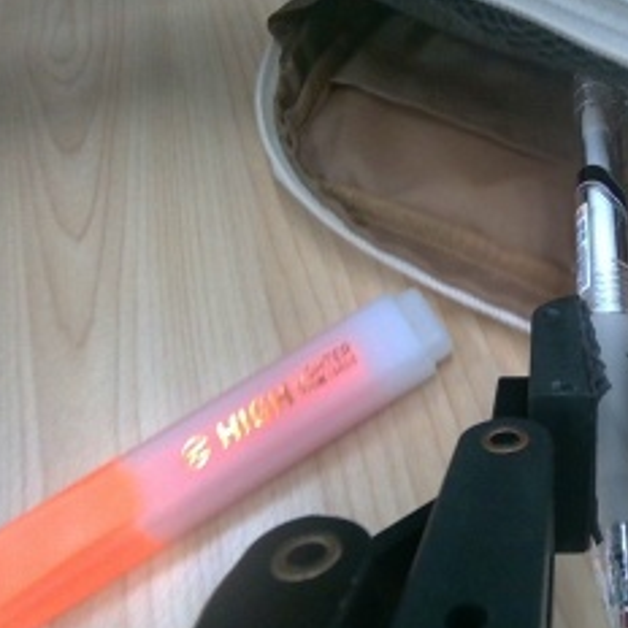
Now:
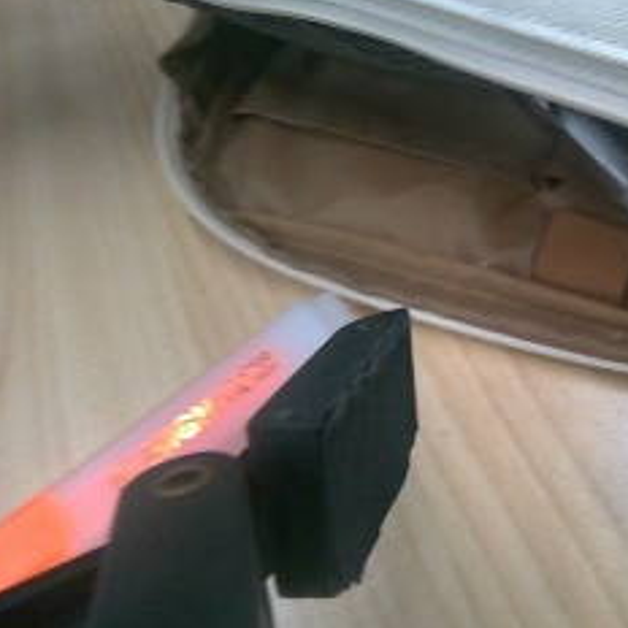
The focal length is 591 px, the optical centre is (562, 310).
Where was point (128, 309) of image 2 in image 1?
[210, 282]
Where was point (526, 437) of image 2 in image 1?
hidden
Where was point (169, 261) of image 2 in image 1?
[253, 237]
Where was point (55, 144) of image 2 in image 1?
[156, 111]
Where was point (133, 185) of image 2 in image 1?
[226, 158]
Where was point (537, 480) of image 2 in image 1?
hidden
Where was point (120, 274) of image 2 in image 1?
[205, 246]
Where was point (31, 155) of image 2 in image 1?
[133, 120]
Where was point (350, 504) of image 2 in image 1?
on the gripper
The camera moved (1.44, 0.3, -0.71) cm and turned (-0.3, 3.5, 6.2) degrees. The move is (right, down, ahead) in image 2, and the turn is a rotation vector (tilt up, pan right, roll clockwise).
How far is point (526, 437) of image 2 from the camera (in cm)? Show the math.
Same point in image 1: hidden, so can't triangulate
Depth: about 15.3 cm
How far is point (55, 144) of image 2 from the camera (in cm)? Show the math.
Same point in image 1: (156, 111)
Lens distortion: small
Corrected for the turn = (156, 111) rotated by (0.3, -3.5, -6.2) degrees = (79, 147)
Disparity in x = 79 - 55 = 24 px
Pixels from centre = 79 - 562 = -483 px
Depth = (focal length * move right - pixels from centre * move ahead) / disparity = (591 * 1.44 - (-483) * (-0.71)) / 24 = (851.04 - 342.93) / 24 = 508.11 / 24 = 21.2 cm
